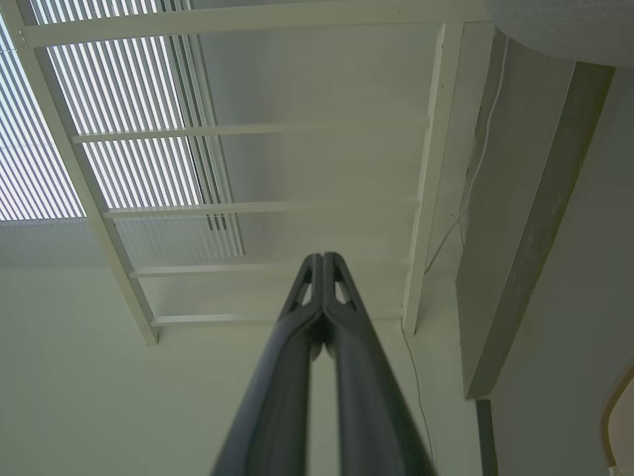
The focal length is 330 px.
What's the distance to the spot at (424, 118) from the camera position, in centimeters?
69.0 cm.

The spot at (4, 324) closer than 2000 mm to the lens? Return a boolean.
True

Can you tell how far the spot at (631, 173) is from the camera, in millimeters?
485 mm.

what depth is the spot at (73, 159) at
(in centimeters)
72.5 cm.

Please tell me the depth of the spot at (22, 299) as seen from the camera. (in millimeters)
1064 mm.

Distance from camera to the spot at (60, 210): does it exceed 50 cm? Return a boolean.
True

